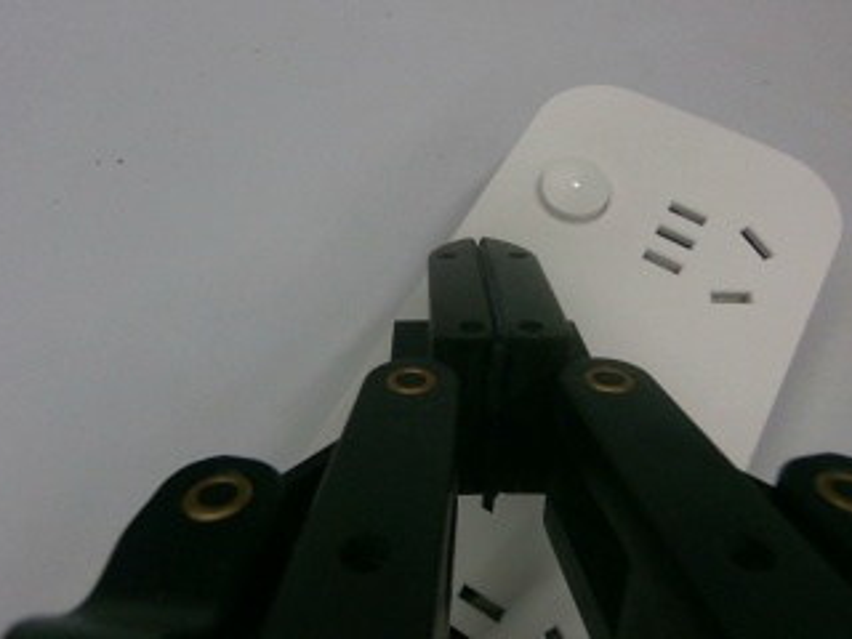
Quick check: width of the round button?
approx. 1.5 cm
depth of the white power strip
approx. 11.3 cm
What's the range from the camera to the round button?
approx. 12.3 cm
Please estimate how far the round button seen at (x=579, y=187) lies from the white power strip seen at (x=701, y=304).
approx. 3.5 cm
